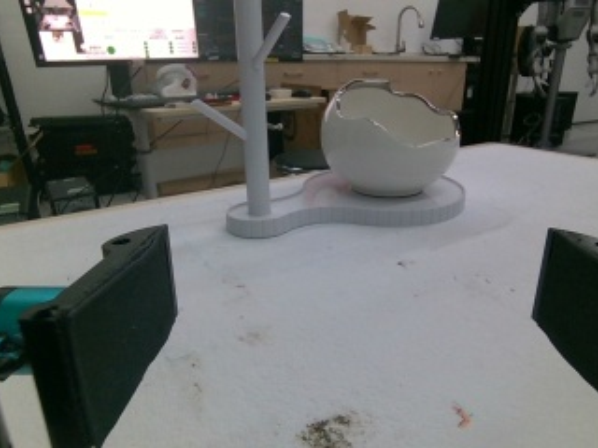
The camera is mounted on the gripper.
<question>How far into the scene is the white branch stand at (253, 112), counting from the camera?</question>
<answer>about 0.33 m</answer>
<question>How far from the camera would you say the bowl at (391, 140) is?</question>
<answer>about 0.35 m</answer>
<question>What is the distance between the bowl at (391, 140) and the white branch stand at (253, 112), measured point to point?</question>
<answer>about 0.12 m</answer>
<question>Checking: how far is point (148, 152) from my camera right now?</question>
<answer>about 1.78 m</answer>
